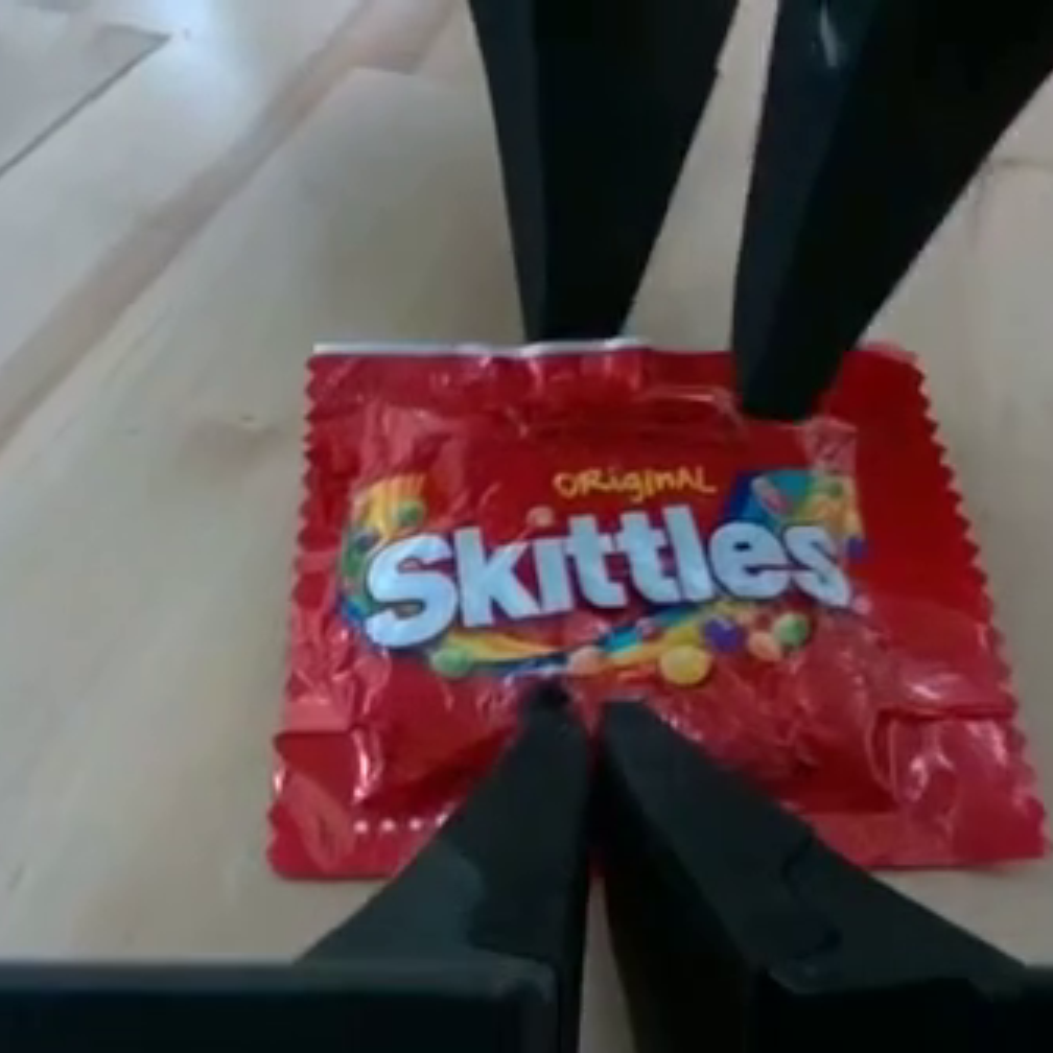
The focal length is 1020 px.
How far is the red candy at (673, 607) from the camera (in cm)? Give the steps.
Physical span ≈ 8.1 cm
Opposite edges: (291, 614), (987, 602)
Span in the image = √((987 − 291)² + (614 − 602)²) = 696 px
Distance = focal length × physical span / span in the image = 1020 × 8.1 / 696 = 11.9 cm
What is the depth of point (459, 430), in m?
0.129
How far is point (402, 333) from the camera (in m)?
0.153
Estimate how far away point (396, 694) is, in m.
0.110
